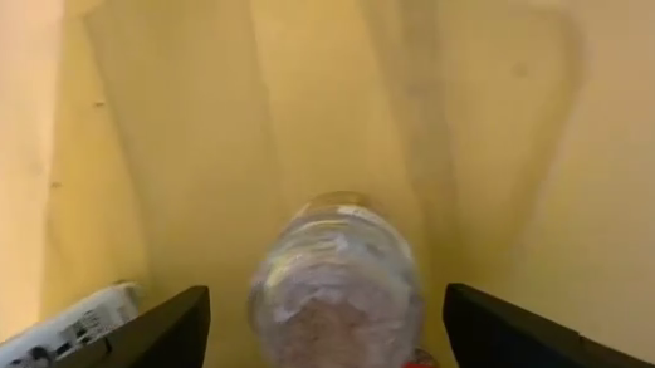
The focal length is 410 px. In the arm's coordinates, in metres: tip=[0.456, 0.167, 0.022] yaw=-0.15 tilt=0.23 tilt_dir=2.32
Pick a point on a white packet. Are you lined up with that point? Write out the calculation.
White packet: at (49, 346)
Spot straight below the gripper: (327, 301)
Offset right in the image ≈ -0.070 m
Offset up in the image ≈ -0.010 m
Image right, in the arm's axes = (cos(yaw), sin(yaw)) = (cos(-0.15), sin(-0.15)) = (0.989, -0.149)
Image up, in the arm's axes = (-sin(yaw), cos(yaw)) = (0.149, 0.989)
Move = offset right × image right + offset up × image up = -0.070 × (0.989, -0.149) + (-0.010) × (0.149, 0.989) = (-0.071, 0.001) m
New position = tip + move = (0.456, 0.167) + (-0.071, 0.001) = (0.385, 0.168) m
Distance to move = √((-0.071)² + 0.001²) = 0.071 m
Lined up (within 0.02 m)? 0.071 ≥ 0.02, so no
